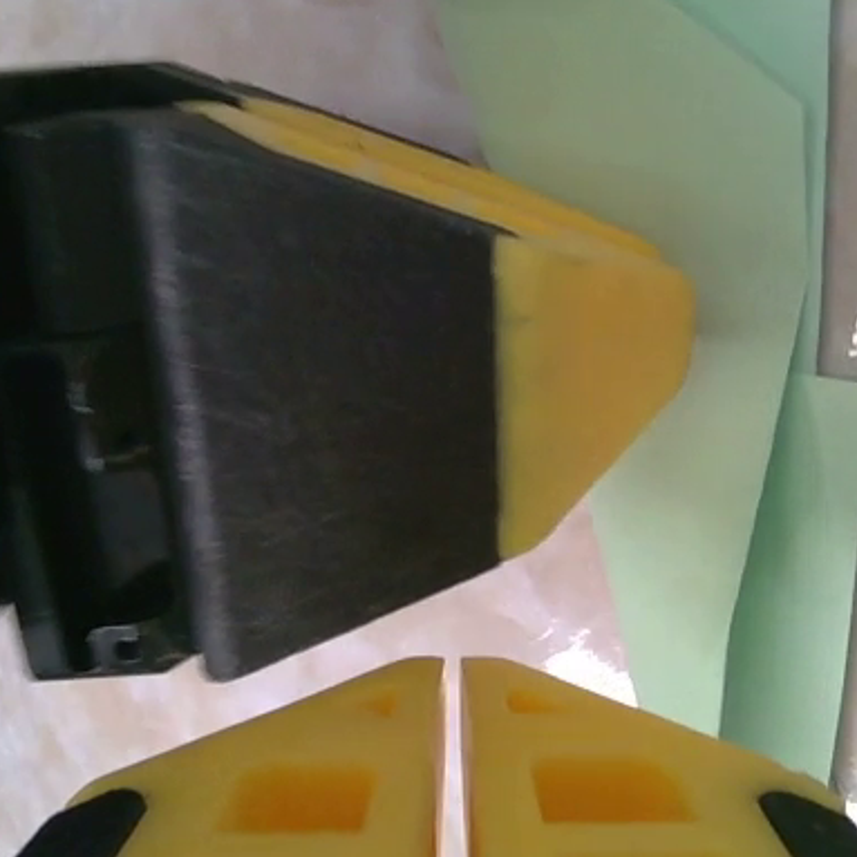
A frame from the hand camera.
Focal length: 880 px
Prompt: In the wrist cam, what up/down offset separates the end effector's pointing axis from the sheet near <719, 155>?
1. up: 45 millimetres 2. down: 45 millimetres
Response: 1. up: 45 millimetres

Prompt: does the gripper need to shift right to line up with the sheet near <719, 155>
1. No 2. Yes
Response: 2. Yes

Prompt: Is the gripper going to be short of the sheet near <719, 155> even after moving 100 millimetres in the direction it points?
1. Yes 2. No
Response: 2. No

